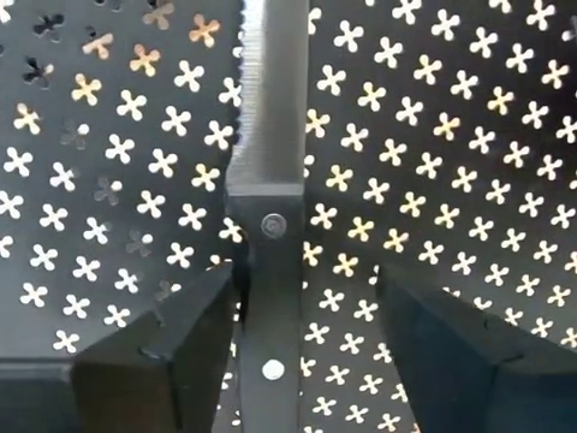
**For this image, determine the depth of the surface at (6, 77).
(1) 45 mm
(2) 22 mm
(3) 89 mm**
3

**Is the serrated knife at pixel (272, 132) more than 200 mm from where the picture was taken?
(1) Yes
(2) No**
2

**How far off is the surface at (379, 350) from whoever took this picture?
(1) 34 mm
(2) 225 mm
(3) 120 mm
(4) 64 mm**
3

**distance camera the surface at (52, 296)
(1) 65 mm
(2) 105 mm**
2

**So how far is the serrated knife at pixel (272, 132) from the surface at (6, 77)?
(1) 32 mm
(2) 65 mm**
2

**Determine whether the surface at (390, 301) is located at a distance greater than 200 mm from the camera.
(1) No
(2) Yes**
1

